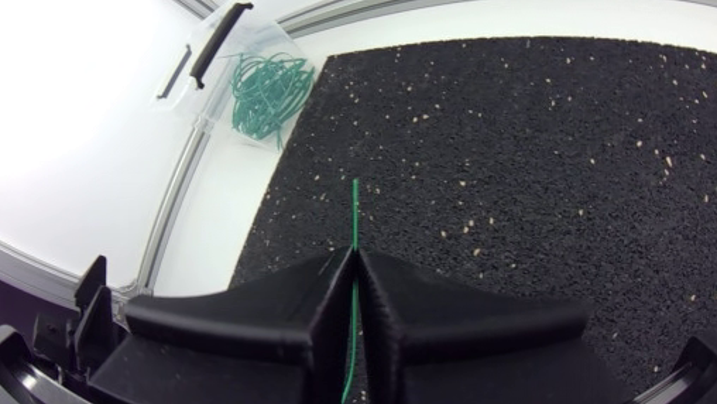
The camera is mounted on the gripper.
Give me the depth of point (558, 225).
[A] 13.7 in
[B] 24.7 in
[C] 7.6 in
[C]
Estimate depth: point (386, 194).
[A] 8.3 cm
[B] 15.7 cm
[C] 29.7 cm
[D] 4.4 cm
[C]
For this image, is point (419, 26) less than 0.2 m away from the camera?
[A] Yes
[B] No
[B]
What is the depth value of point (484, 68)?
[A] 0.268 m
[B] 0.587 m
[A]
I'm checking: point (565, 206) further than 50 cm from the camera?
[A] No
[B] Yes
[A]
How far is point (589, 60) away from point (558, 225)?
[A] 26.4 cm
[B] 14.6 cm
[B]
